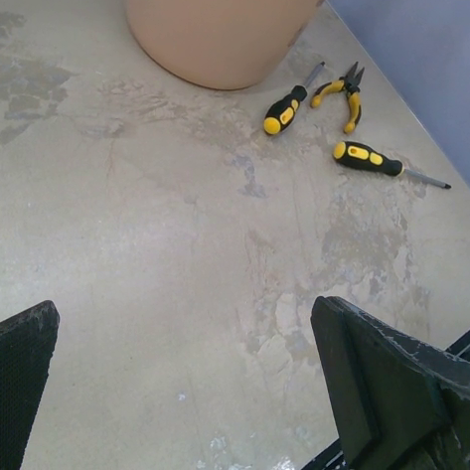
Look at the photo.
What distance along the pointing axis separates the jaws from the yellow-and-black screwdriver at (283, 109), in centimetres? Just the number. 36.4
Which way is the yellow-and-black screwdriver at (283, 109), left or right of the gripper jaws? right
